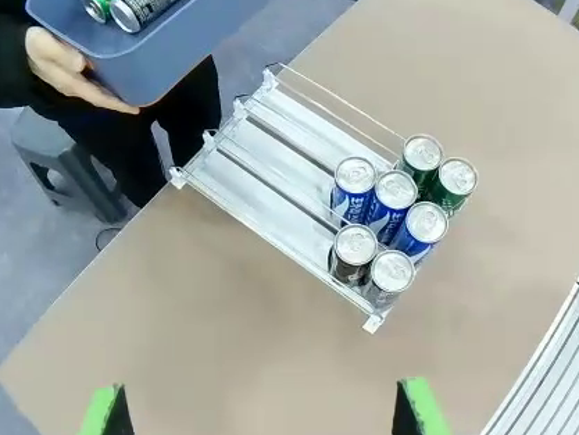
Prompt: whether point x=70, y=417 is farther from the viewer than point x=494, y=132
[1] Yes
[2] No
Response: 2

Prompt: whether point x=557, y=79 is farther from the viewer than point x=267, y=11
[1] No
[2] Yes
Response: 1

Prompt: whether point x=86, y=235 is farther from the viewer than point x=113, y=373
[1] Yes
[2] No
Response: 1

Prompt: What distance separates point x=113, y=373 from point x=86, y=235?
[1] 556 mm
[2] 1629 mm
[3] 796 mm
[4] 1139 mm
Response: 4

